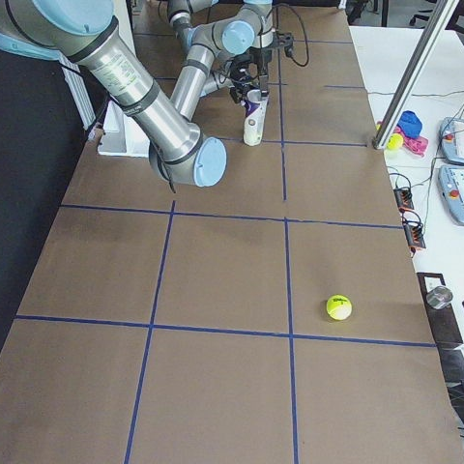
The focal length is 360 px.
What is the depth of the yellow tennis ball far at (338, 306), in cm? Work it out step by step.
True span: about 6.9 cm
Edges: (326, 306), (351, 306)
Span in the image = 351 - 326 = 25 px
Depth = focal length * true span / span in the image = 360 * 6.9 / 25 = 99.4 cm
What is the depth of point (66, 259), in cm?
114.6
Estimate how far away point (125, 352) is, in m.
0.981
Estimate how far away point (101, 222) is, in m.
1.229
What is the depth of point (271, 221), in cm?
123.1
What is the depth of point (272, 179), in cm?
134.7
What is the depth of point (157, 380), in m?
0.938
